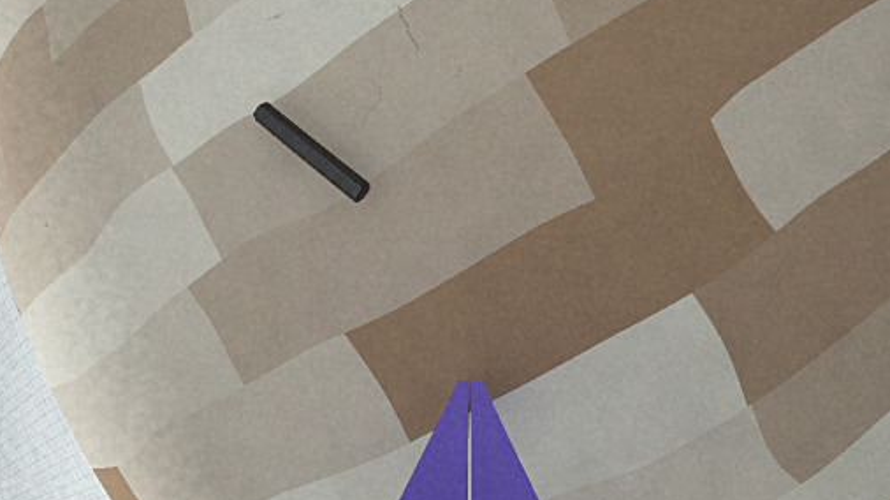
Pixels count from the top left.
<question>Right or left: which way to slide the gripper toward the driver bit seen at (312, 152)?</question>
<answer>left</answer>
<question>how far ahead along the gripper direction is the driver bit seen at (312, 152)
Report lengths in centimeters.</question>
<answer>0.7 centimetres</answer>
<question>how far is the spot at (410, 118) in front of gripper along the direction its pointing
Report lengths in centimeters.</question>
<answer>0.9 centimetres</answer>
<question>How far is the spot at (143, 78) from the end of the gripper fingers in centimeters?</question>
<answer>13.3 centimetres</answer>
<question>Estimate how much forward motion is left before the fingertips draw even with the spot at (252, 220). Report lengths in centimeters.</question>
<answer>1.4 centimetres</answer>
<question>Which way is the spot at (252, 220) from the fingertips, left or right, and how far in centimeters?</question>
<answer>left 5.8 centimetres</answer>
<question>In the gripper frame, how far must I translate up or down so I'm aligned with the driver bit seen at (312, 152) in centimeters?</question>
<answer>up 5.9 centimetres</answer>
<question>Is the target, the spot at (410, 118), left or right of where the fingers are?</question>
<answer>left</answer>
